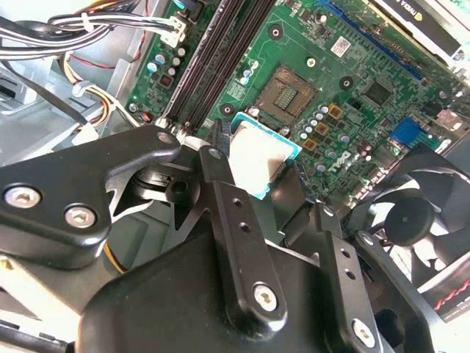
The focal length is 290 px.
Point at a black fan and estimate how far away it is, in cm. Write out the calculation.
Position in the image: (439, 202)
Edges: (396, 244), (465, 175)
Size in pixels = √((465 - 396)² + (244 - 175)²) = 98 px
Real size ≈ 6.2 cm
Depth = focal length · real size / size in pixels = 290 · 6.2 / 98 = 18.3 cm
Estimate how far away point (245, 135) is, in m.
0.144
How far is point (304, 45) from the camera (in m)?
0.236
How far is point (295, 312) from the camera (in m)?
0.074
